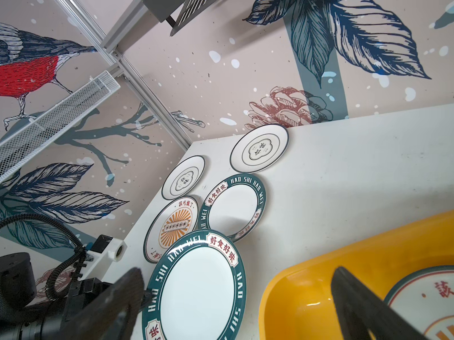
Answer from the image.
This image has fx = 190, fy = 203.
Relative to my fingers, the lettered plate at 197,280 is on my left.
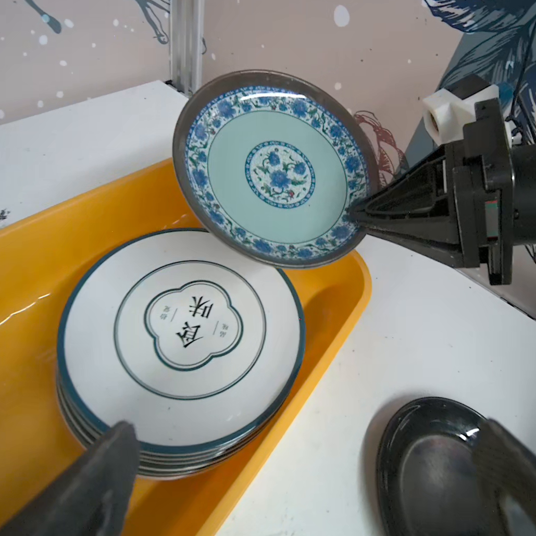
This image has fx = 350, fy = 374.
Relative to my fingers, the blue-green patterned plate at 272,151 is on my left.
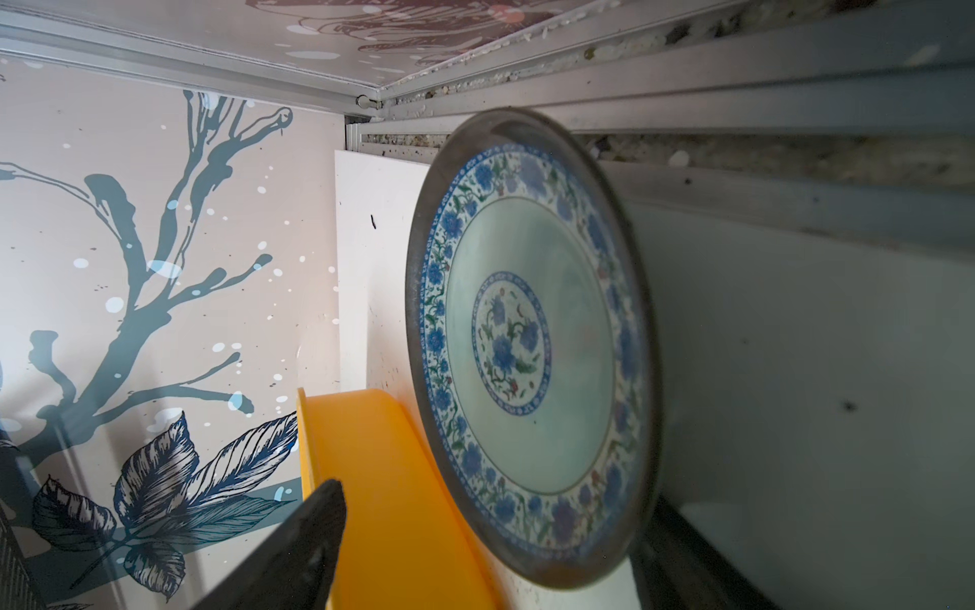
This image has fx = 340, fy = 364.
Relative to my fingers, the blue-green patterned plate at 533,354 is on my right.
